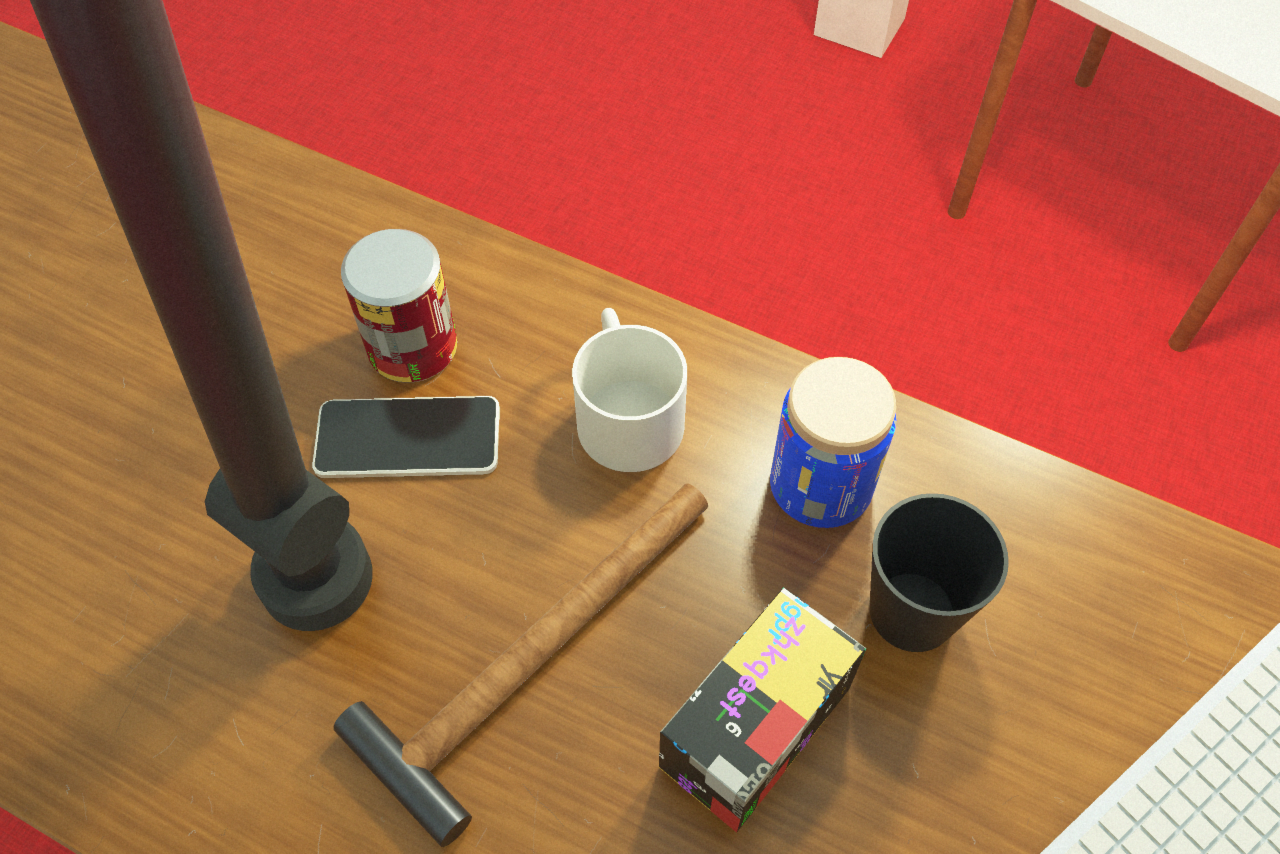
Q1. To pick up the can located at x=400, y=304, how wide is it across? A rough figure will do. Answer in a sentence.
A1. It measures about 71 mm.

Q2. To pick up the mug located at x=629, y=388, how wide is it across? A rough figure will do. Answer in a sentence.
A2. It measures about 86 mm.

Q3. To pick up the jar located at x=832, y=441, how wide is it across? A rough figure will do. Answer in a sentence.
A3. It measures about 75 mm.

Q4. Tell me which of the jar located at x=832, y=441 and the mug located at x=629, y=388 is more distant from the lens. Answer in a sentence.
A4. The mug is the farther one.

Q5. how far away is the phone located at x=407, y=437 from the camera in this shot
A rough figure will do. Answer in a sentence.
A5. It's about 959 mm away.

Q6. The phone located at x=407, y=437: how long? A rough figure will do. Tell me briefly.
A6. close to 142 mm

